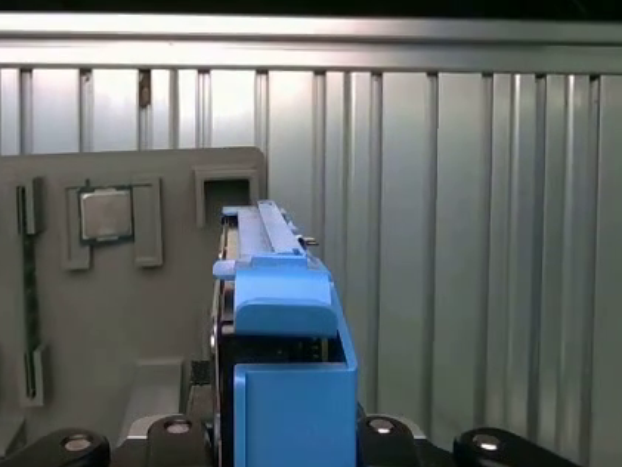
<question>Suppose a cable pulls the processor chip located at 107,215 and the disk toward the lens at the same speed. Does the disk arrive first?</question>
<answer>yes</answer>
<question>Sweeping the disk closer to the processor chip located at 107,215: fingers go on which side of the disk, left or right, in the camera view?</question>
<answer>right</answer>
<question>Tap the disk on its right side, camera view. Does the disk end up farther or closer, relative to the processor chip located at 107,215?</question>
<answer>closer</answer>
